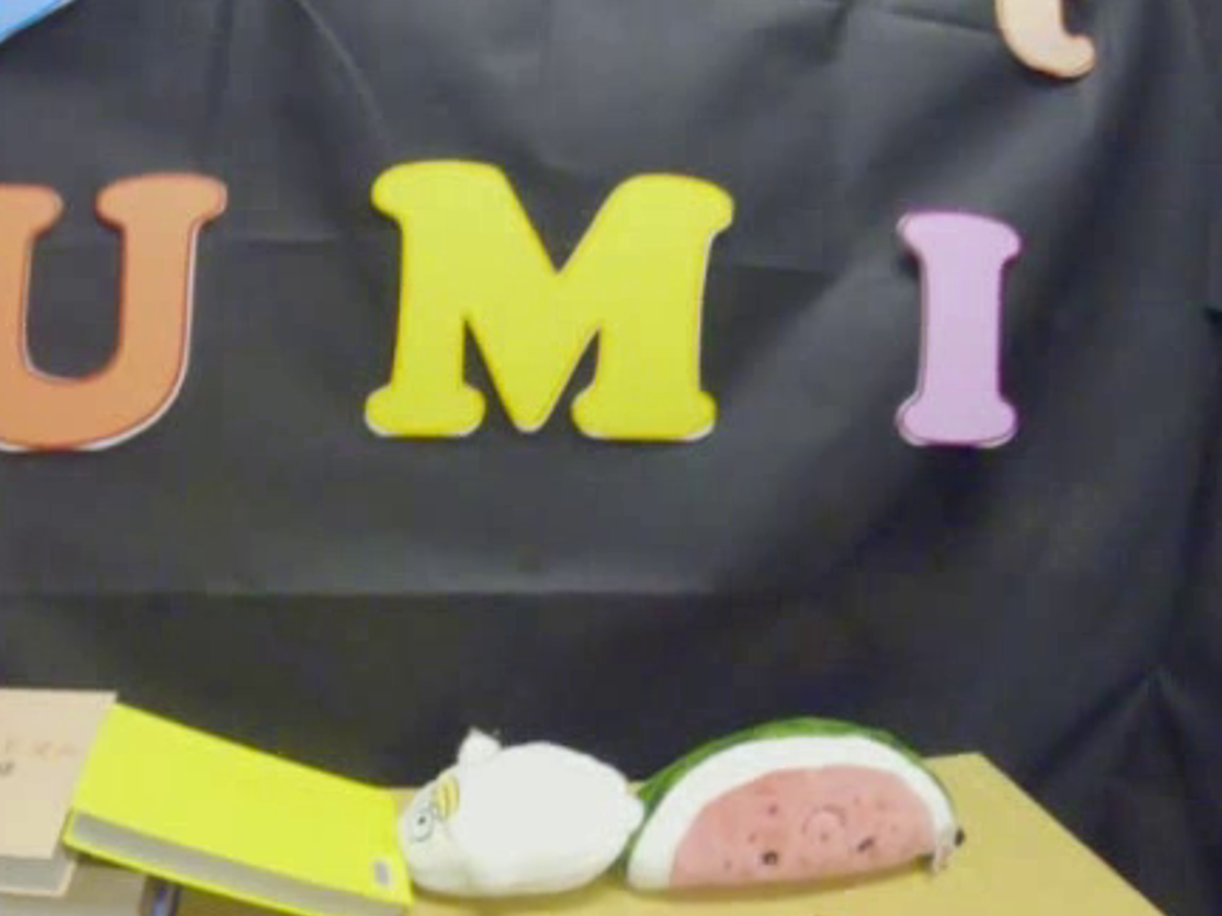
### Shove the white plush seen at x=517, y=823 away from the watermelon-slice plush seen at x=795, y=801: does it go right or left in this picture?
left

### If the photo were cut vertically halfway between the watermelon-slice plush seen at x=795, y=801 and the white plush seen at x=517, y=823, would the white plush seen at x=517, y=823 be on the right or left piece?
left

